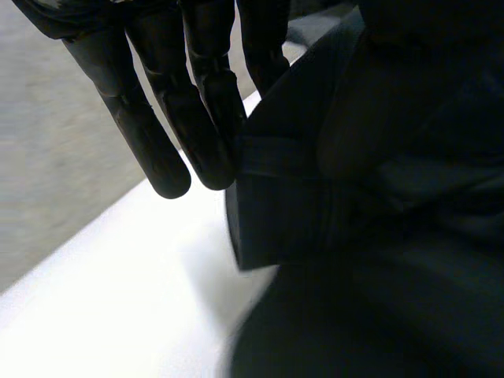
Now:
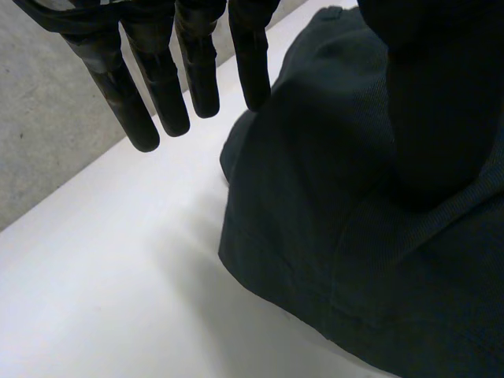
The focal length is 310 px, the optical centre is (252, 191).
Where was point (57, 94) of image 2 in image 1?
[94, 121]
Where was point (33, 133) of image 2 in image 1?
[69, 162]
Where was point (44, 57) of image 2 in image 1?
[81, 85]
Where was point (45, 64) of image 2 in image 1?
[81, 91]
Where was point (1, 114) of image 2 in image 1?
[39, 145]
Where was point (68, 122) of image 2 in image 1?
[104, 149]
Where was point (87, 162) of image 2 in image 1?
[124, 191]
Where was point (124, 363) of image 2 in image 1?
out of view
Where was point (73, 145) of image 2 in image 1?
[109, 173]
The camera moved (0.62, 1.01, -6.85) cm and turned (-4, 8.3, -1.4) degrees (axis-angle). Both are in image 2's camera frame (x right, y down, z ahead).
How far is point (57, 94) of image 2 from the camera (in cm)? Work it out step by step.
Same point in image 1: (94, 121)
Lens distortion: small
Corrected for the turn = (94, 121) rotated by (4, -8.3, 1.4) degrees = (31, 85)
Shift in x = 31 - 57 = -26 px
Pixels from centre = 31 - 252 = -221 px
Depth = (focal length · move right - pixels from centre · move ahead) / shift = (310 · 0.62 - (-221) · (-6.85)) / (-26) = (192.2 - 1513.85) / (-26) = -1321.65 / (-26) = 50.8 cm
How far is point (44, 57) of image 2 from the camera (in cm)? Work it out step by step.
Same point in image 1: (81, 85)
Lens distortion: small
Corrected for the turn = (81, 85) rotated by (4, -8.3, 1.4) degrees = (14, 43)
Shift in x = 14 - 44 = -30 px
Pixels from centre = 14 - 252 = -238 px
Depth = (focal length · move right - pixels from centre · move ahead) / shift = (310 · 0.62 - (-238) · (-6.85)) / (-30) = (192.2 - 1630.3) / (-30) = -1438.1 / (-30) = 47.9 cm
